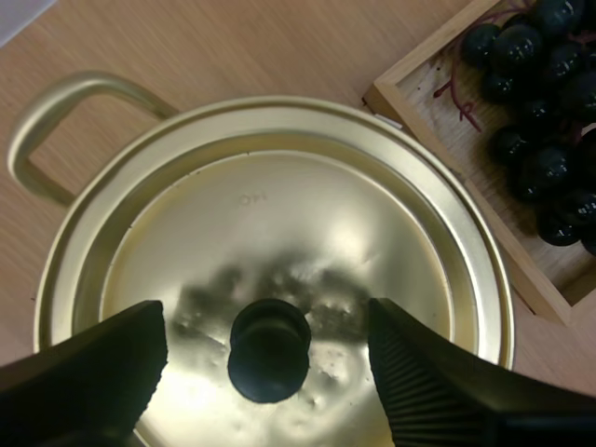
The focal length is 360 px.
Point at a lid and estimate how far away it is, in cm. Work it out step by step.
Position in the image: (303, 202)
Edges: (45, 271), (503, 271)
Size in the image = 503 - 45 = 458 px
True size ≈ 16.5 cm
Depth = focal length × true size / size in the image = 360 × 16.5 / 458 = 13.0 cm
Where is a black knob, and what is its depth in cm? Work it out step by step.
Position in the image: (270, 339)
Edges: (266, 402), (272, 299)
Size in the image = √((272 - 266)² + (402 - 299)²) = 103 px
True size ≈ 3.1 cm
Depth = focal length × true size / size in the image = 360 × 3.1 / 103 = 10.8 cm
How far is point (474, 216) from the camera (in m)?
0.131
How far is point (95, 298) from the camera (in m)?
0.134
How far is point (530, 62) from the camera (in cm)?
16.1
